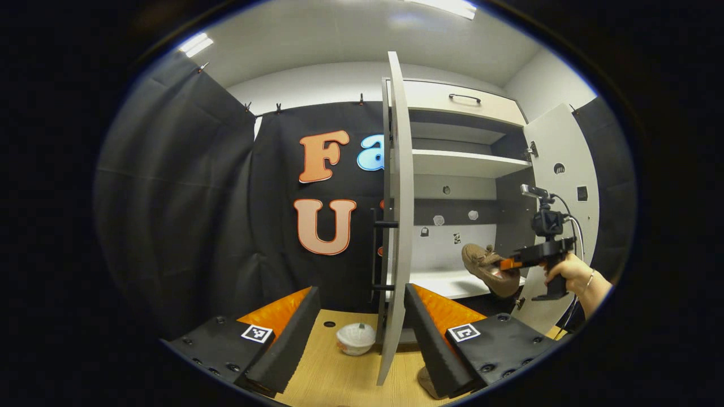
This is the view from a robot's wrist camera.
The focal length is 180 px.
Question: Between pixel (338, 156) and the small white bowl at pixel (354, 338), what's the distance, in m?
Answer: Around 0.911 meters

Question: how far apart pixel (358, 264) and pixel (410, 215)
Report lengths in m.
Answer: Around 0.706 meters

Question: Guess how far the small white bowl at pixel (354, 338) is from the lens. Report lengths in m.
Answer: Around 0.439 meters

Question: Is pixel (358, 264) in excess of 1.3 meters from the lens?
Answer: No

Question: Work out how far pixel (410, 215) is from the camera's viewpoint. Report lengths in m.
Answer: Around 0.198 meters

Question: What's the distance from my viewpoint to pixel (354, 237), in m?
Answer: Around 0.838 meters

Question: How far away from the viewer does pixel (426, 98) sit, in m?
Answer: Around 0.457 meters

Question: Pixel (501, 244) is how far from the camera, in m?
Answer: Around 0.584 meters

